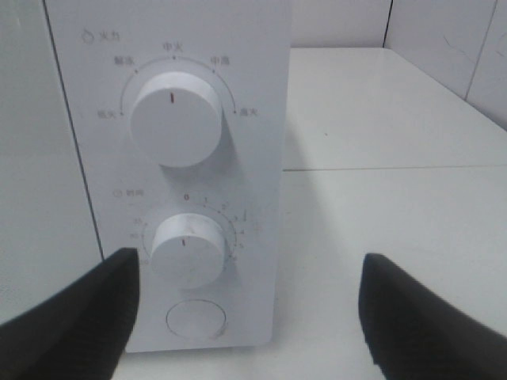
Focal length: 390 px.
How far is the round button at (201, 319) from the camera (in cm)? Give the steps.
True size ≈ 3.5 cm
Edges: (166, 319), (225, 319)
Apparent size = 225 - 166 = 59 px
Depth = focal length × true size / apparent size = 390 × 3.5 / 59 = 23.1 cm
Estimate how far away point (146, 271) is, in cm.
21.6
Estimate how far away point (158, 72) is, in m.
0.162
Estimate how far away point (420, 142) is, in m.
0.553
